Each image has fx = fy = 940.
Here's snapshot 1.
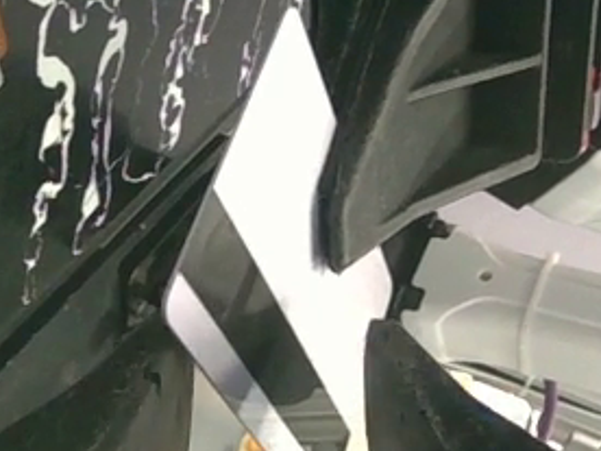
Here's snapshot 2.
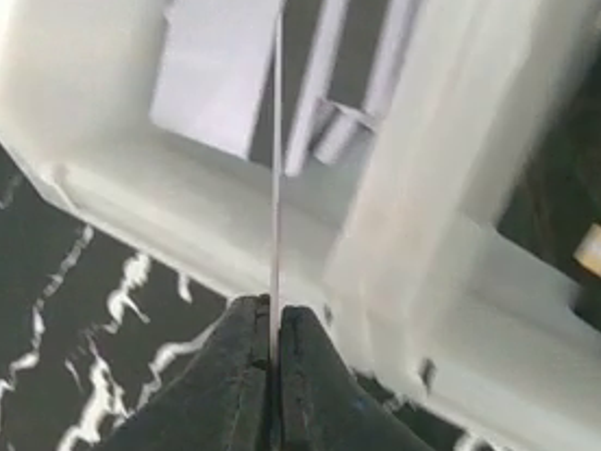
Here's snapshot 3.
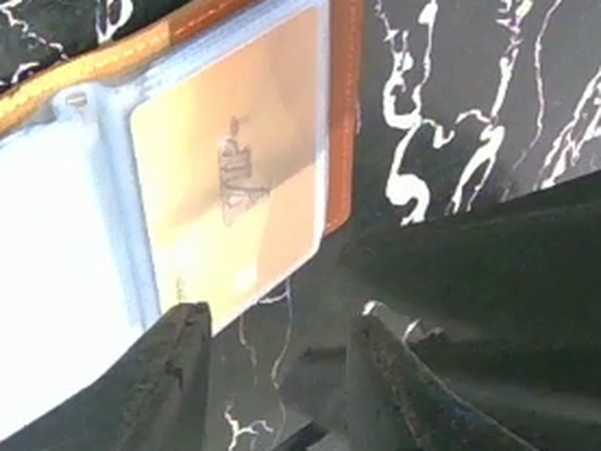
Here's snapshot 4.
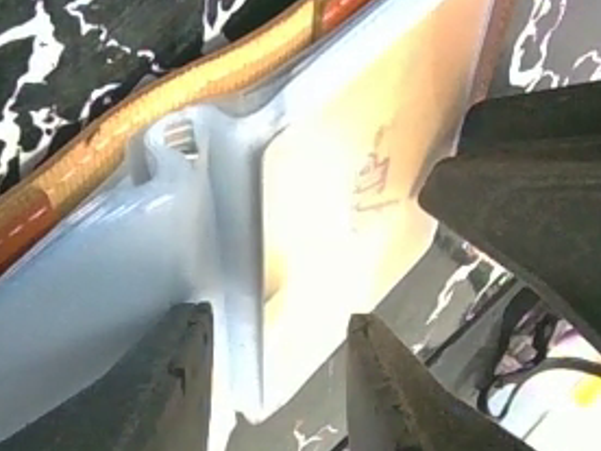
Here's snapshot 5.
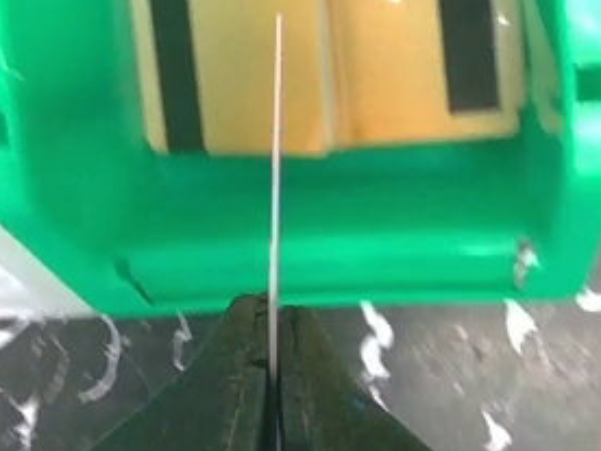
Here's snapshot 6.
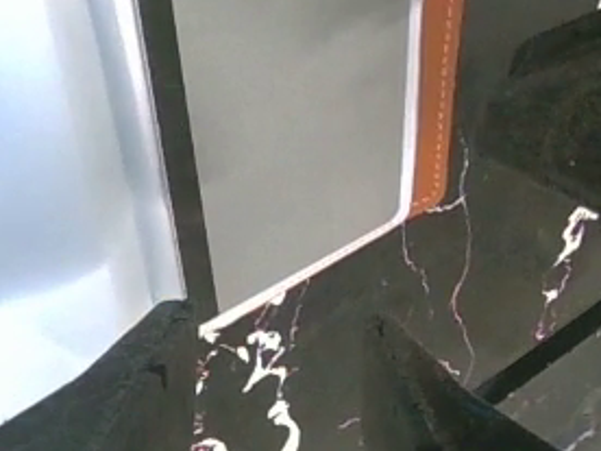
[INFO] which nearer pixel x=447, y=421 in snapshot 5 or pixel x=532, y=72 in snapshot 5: pixel x=532, y=72 in snapshot 5
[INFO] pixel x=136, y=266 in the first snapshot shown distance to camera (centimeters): 50.2
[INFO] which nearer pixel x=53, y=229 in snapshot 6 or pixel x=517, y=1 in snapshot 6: pixel x=53, y=229 in snapshot 6
